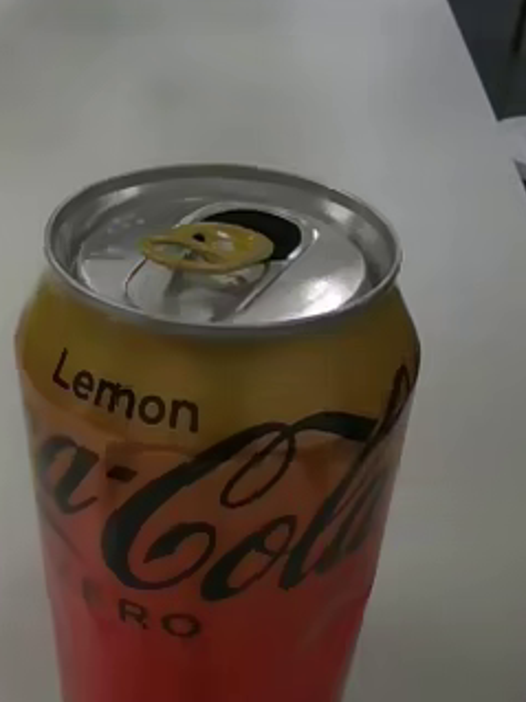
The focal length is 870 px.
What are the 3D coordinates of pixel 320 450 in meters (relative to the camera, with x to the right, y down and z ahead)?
(0.008, 0.014, 0.124)

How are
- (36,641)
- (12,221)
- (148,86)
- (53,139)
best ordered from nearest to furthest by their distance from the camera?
(36,641) → (12,221) → (53,139) → (148,86)

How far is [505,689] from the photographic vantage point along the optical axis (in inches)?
8.30

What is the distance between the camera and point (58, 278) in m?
0.125

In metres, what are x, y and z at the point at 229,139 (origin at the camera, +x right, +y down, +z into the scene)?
(-0.019, -0.119, 0.514)

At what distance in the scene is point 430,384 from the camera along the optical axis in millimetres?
323

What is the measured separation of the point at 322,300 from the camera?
0.128 metres

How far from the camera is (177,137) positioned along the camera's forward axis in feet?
1.681

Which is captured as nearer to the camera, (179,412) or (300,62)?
(179,412)

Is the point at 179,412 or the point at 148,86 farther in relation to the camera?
the point at 148,86

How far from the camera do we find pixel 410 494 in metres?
0.271

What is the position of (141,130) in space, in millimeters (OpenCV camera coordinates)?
(-71, -126, 519)

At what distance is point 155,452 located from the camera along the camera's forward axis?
4.72 inches

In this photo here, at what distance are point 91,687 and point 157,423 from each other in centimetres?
7.5

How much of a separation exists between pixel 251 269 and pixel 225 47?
0.571 meters

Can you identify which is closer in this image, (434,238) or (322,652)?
(322,652)

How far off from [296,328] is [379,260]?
2.5 centimetres

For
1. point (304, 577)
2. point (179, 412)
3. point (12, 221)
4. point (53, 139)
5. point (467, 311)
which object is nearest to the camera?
point (179, 412)

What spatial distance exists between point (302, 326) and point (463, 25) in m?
3.809

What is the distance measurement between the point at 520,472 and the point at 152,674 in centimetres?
17.1

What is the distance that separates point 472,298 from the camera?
37.9cm

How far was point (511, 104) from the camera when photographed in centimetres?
294.2

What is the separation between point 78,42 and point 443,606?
1.799 feet
